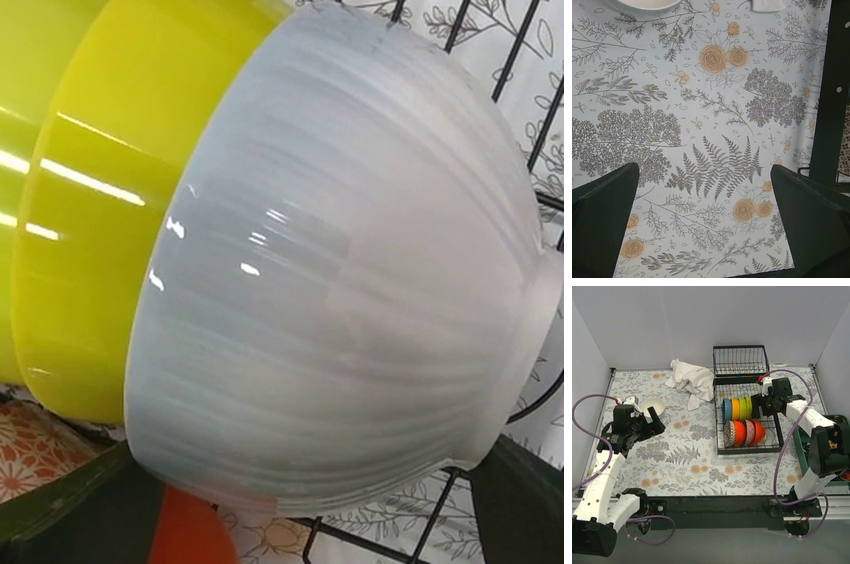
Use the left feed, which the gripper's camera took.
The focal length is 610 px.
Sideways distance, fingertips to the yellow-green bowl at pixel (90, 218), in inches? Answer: left 1.5in
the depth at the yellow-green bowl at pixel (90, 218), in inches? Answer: 4.0in
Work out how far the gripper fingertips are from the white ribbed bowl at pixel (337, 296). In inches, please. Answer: 2.5in
